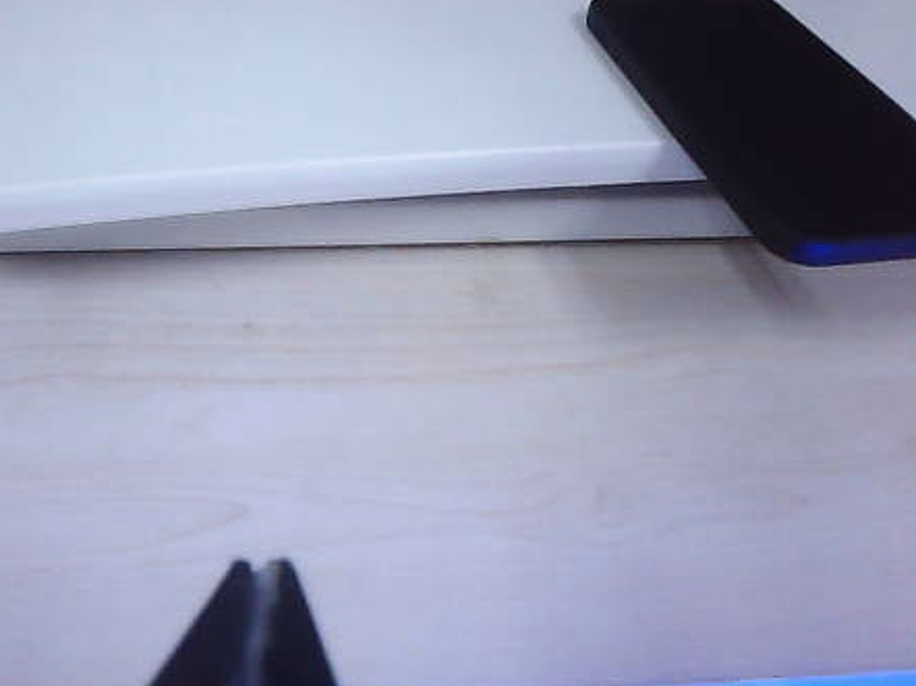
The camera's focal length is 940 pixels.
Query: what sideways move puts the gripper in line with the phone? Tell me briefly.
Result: Just about 15.5 cm to the right.
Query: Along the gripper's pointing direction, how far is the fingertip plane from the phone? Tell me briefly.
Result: About 20.1 cm along the axis.
